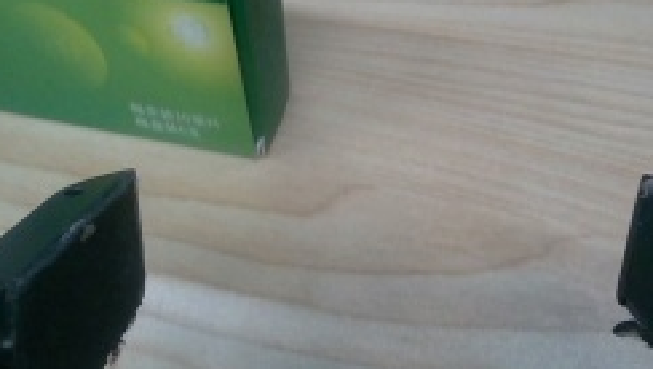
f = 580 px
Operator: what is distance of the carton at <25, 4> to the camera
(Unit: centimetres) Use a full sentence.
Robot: The carton at <25, 4> lies at roughly 13.3 centimetres from the camera.
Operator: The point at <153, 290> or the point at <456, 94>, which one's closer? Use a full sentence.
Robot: Comparing the point at <456, 94> with the point at <153, 290>, the nearer to the camera is the point at <153, 290>.
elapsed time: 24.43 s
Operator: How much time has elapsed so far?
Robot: The elapsed time is 24.43 s.
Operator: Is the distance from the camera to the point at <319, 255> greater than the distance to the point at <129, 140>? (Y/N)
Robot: N
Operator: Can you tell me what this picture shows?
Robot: Two dark gripper jaws are spread apart above a light wood-grain surface, with part of a green box visible at the upper left.
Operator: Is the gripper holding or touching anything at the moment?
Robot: No, nothing between its jaws
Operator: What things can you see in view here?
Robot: I can see a green box with pale printed text, two dark gripper jaws and a light wood-grain surface.
